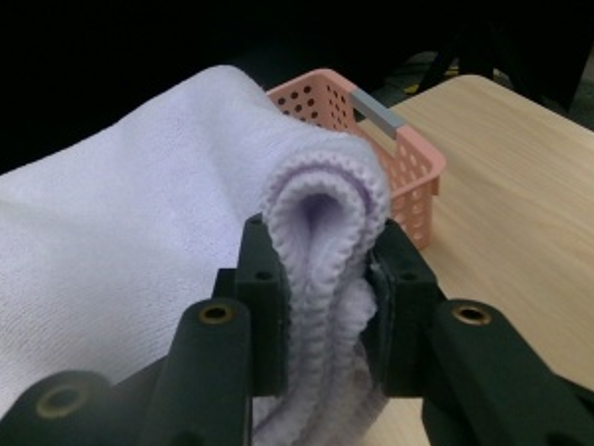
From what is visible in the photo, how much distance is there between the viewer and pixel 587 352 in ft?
0.897

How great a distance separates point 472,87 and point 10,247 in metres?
0.490

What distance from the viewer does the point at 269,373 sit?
0.079m

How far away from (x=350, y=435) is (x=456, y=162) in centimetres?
36.1

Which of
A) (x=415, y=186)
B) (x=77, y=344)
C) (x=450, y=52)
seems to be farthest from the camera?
(x=450, y=52)

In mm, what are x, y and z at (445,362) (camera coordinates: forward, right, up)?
(67, 23, -21)

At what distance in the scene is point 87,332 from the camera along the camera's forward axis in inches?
4.86

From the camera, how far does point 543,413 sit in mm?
51

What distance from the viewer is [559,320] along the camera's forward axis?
0.291 meters

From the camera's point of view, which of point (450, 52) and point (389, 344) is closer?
point (389, 344)

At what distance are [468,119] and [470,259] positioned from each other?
0.188m

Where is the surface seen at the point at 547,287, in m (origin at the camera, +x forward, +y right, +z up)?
(0.309, 0.177, -0.045)

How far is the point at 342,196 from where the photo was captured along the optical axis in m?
0.087

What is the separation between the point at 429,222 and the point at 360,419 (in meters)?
0.256

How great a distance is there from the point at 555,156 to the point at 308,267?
385 millimetres

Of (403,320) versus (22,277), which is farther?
(22,277)

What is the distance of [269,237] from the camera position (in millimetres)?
93

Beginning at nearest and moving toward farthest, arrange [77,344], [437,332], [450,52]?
[437,332] < [77,344] < [450,52]

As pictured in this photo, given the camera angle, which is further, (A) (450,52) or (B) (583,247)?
(A) (450,52)

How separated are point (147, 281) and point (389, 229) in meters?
0.082

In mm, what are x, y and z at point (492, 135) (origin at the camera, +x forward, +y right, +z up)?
(434, 194, 88)

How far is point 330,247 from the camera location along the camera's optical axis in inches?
3.49

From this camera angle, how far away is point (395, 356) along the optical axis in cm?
7.9
